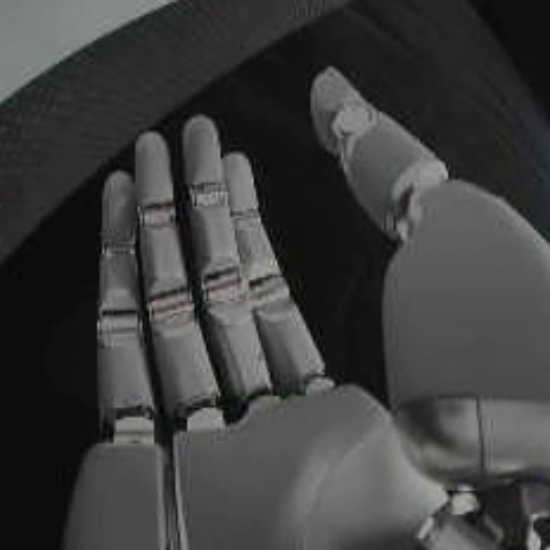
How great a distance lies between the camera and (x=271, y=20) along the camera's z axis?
1.121ft

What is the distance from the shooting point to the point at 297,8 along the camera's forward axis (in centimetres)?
37.1

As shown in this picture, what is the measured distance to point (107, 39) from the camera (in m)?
0.180

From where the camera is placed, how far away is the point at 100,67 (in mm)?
192

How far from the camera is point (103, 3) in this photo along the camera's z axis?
143 millimetres

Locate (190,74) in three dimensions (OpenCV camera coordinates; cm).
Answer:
(-9.2, -15.9, 29.3)

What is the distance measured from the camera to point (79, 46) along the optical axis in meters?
0.152

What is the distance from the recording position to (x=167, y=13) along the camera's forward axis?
0.206 meters

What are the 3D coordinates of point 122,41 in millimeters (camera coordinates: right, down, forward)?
(-117, -127, 192)

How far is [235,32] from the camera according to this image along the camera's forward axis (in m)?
0.301

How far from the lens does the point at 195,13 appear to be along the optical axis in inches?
9.03

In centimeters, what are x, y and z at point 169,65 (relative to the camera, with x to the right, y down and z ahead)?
(-10.2, -14.7, 25.6)
